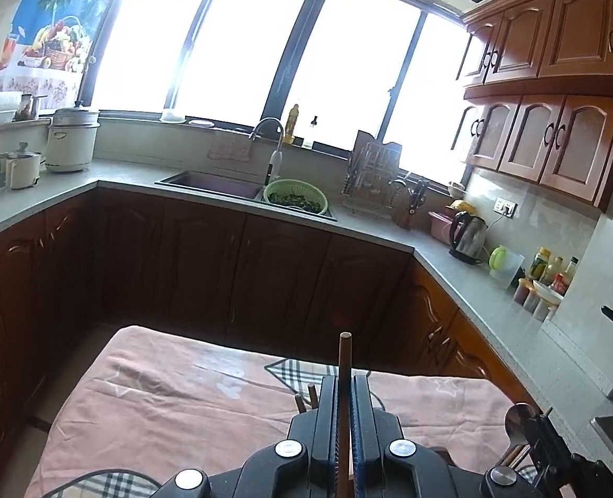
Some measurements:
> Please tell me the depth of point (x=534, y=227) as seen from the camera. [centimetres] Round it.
132 cm
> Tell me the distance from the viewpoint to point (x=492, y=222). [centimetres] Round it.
164 cm
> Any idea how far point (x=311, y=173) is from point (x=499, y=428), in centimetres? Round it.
155 cm
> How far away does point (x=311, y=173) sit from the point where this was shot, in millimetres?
1774 mm
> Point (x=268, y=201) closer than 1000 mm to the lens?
no
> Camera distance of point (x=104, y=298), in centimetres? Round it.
136 cm
